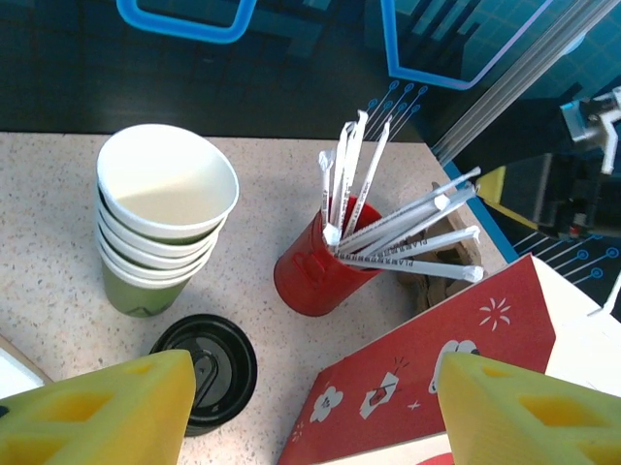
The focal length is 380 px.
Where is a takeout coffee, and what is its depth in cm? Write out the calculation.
Pixel: (206, 373)
Edges: (187, 315), (230, 418)
Size in the image = √((230 - 187)² + (418 - 315)²) = 112 px
Actual size ≈ 8.9 cm
Distance = focal length · actual size / size in the image = 380 · 8.9 / 112 = 30.2 cm
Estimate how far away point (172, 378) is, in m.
0.081
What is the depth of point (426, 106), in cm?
69.3
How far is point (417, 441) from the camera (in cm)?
20.0
